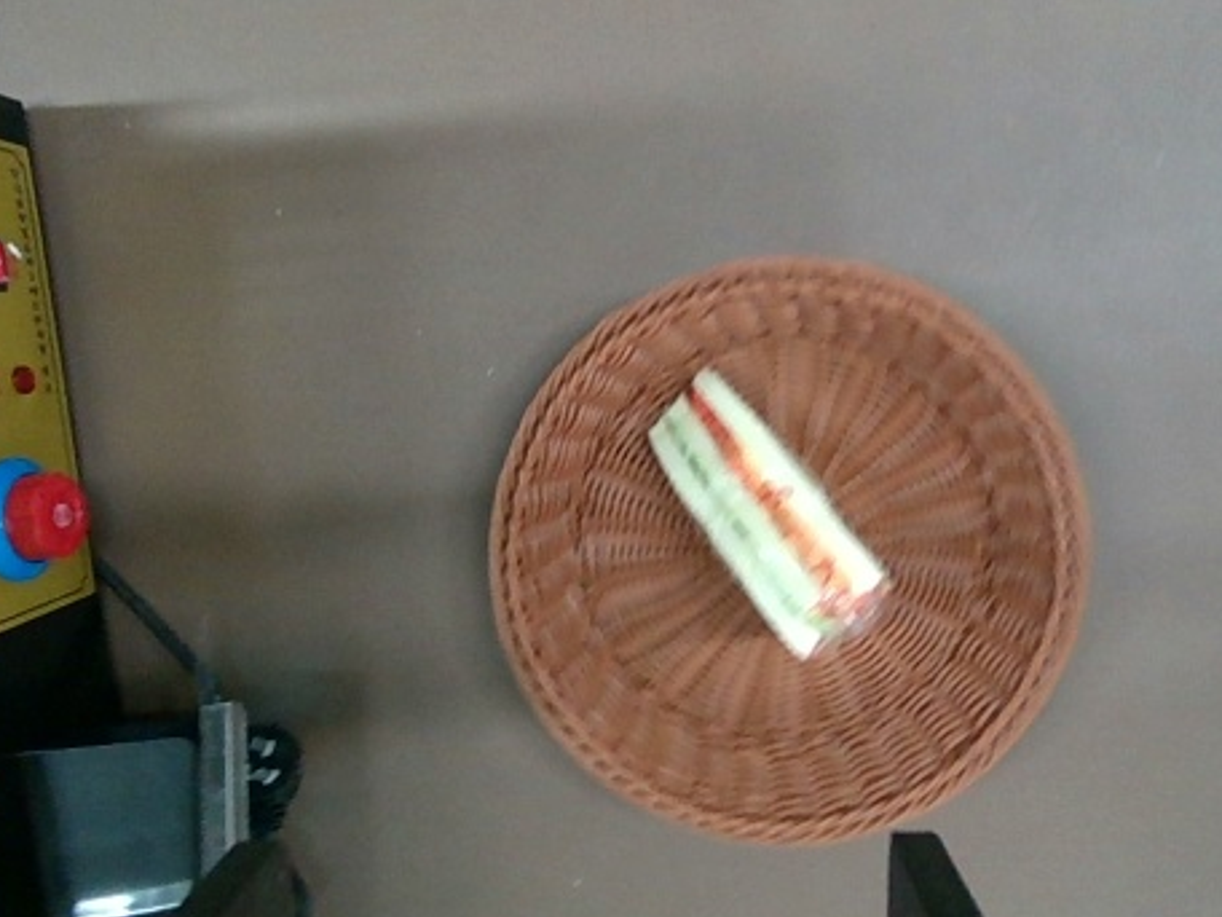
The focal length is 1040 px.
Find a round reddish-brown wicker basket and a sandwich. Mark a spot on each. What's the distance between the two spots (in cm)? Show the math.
Round reddish-brown wicker basket: at (550, 650), depth ≈ 52.8 cm
Sandwich: at (770, 510), depth ≈ 47.7 cm
Difference in the image plane ≈ 13.3 cm
Depth difference = 52.8 - 47.7 = 5.1 cm
Distance = √(difference in the image plane² + depth difference²) = √(13.3² + 5.1²) = 14.2 cm
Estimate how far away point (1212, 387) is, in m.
0.565
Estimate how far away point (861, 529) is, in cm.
55.3
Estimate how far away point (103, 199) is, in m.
0.545
